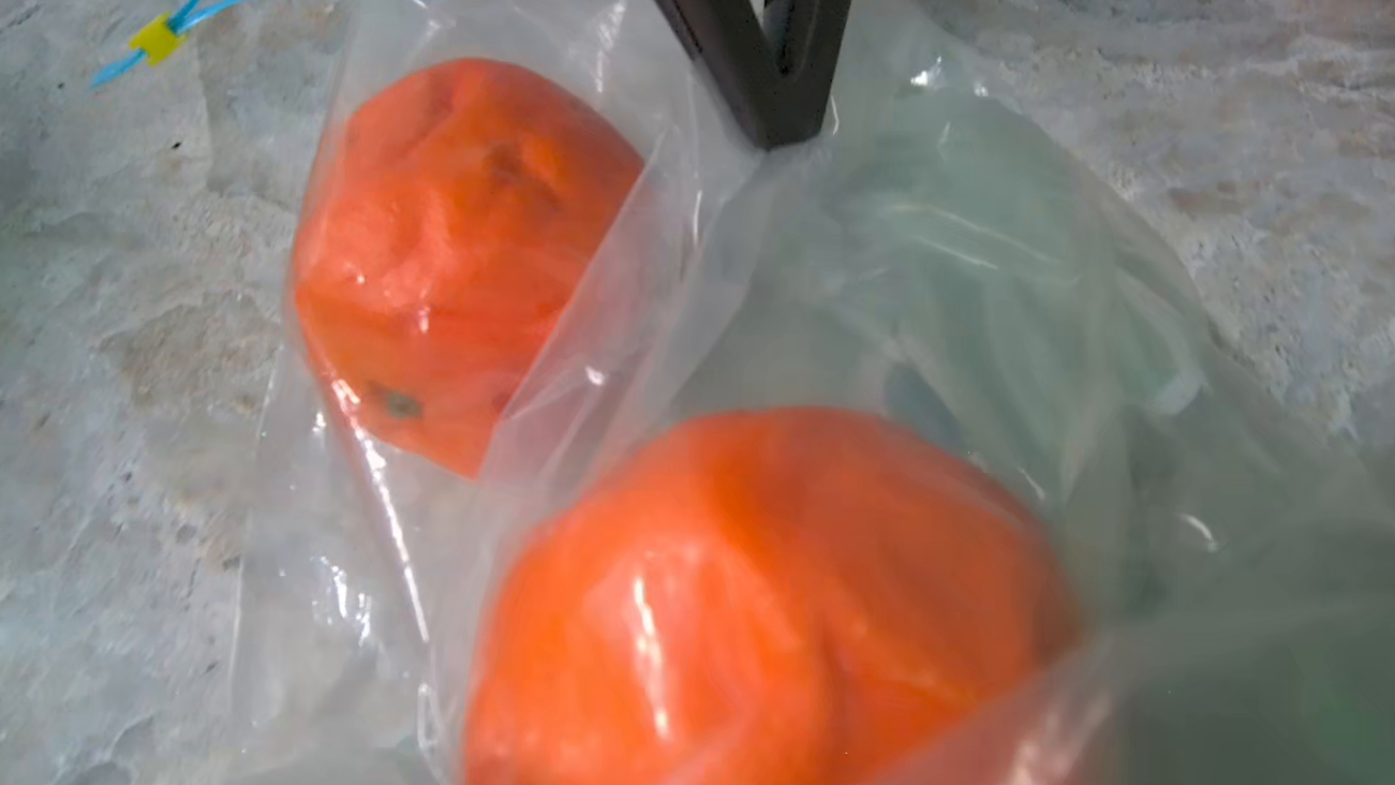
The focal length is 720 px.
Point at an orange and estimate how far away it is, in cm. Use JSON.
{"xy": [477, 178], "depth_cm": 14.5}
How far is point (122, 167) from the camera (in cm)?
24.2
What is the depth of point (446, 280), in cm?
14.1
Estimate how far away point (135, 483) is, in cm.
18.5
